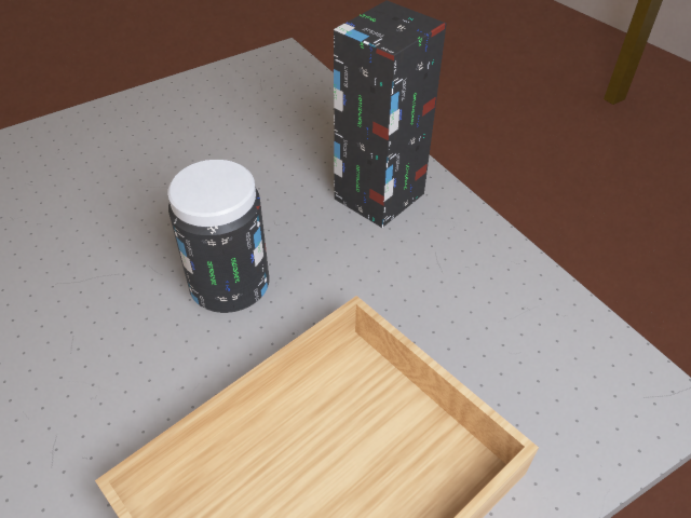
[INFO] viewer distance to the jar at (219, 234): 518 millimeters.
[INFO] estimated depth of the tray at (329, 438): 511 millimeters.
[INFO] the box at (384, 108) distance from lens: 573 millimeters.
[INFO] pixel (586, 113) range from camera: 2399 millimeters.
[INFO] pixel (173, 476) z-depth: 487 millimeters.
